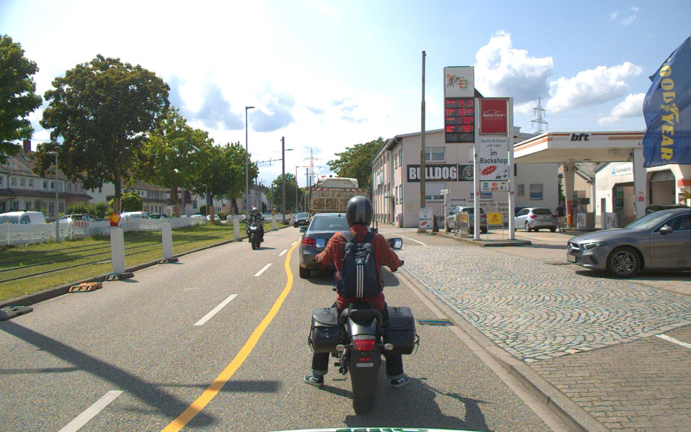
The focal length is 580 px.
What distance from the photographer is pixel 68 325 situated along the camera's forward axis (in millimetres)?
8308

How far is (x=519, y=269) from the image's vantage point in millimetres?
14156

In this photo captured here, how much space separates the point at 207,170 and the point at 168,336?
216ft

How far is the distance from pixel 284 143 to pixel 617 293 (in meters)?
62.1

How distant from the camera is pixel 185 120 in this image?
201 feet

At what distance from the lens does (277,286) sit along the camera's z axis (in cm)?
1217

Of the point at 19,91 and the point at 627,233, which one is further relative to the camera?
the point at 19,91

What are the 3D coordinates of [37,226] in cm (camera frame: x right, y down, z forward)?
(-1577, 69, 2923)

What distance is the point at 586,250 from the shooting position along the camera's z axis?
12.6 meters

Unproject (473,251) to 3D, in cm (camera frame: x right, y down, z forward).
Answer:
(433, 130, 2064)

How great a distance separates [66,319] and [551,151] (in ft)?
88.4

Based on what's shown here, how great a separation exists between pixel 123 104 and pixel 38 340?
122 ft

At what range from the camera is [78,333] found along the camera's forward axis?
7.62 m

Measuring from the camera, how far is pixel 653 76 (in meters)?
17.3

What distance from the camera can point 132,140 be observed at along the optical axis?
4393 centimetres

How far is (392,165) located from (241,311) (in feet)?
167

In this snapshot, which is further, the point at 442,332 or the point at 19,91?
the point at 19,91

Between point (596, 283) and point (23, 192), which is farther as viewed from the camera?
point (23, 192)

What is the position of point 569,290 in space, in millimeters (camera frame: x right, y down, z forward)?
(3931, 1332, 10444)

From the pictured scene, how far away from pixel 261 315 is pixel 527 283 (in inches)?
222

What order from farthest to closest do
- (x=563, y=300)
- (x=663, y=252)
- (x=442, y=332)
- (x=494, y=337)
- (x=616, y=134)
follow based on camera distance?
(x=616, y=134)
(x=663, y=252)
(x=563, y=300)
(x=442, y=332)
(x=494, y=337)

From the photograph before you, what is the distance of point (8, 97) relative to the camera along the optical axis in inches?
931

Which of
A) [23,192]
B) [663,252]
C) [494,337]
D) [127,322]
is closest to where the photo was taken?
[494,337]
